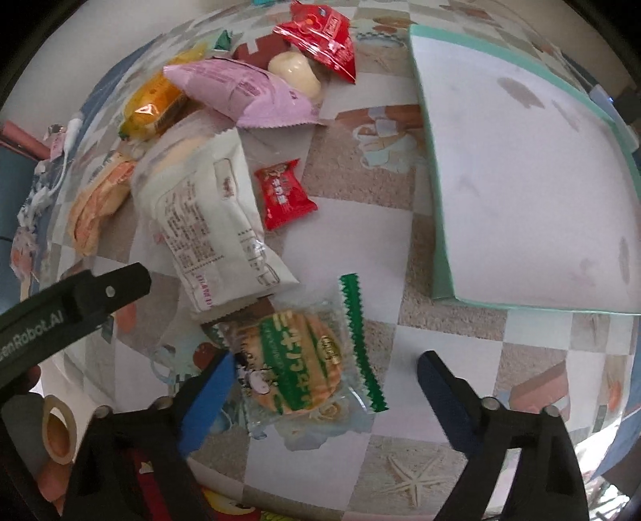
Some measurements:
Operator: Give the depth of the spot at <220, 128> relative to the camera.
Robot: approx. 111 mm
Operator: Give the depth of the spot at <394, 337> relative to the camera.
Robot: approx. 121 mm
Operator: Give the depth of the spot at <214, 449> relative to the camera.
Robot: approx. 123 mm
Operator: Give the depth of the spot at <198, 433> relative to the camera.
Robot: approx. 66 mm
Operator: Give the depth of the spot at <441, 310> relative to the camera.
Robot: approx. 119 mm
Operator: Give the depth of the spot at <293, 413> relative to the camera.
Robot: approx. 121 mm
